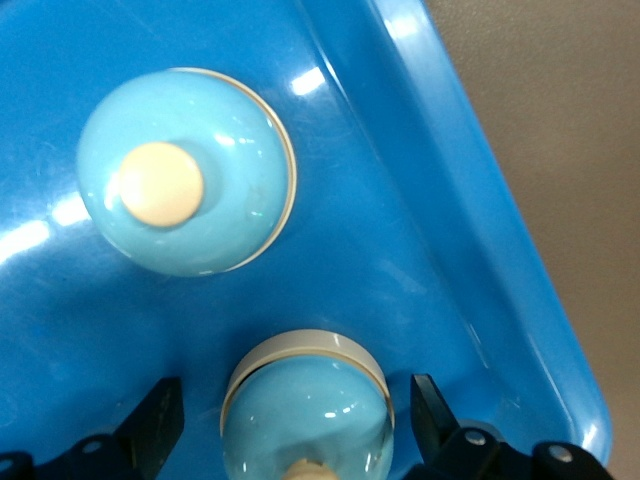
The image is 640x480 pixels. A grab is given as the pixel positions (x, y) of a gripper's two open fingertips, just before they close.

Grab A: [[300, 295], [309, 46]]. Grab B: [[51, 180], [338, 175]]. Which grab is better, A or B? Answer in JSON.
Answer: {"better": "B", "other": "slips"}

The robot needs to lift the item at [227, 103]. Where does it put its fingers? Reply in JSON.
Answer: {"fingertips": [[162, 37], [228, 295]]}

